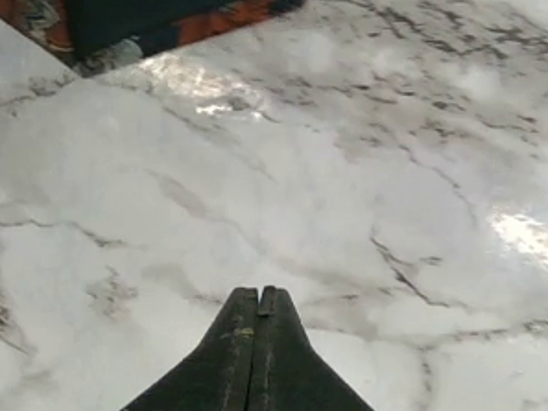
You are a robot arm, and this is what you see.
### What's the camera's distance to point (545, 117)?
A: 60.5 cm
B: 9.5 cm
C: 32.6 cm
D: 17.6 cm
D

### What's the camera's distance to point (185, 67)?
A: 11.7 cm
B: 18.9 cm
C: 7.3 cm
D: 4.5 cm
B

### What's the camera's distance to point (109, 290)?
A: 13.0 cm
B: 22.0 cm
B

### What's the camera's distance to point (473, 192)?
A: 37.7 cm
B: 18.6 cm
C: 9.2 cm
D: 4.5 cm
B

